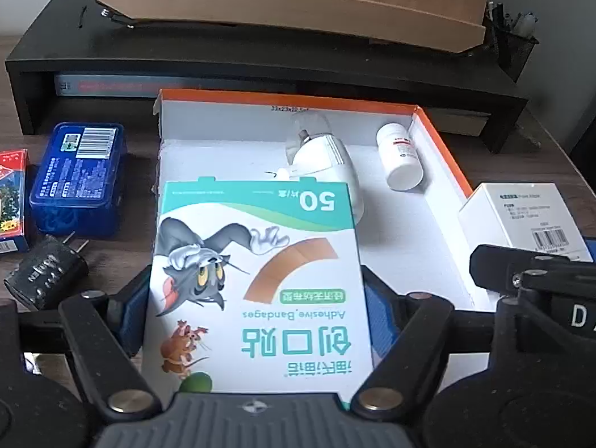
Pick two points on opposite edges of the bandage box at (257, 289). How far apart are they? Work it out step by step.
Actual size ≈ 6.5 cm
Endpoints: (150, 292), (362, 288)
Size in pixels = √((362 - 150)² + (292 - 288)²) = 212 px
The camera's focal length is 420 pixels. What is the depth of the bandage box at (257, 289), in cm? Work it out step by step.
Depth = focal length · actual size / size in pixels = 420 · 6.5 / 212 = 12.9 cm
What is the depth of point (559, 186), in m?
0.398
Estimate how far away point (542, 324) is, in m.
0.076
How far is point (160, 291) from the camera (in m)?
0.123
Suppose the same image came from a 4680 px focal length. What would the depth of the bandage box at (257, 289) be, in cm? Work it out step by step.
Depth = focal length · actual size / size in pixels = 4680 · 6.5 / 212 = 143.5 cm
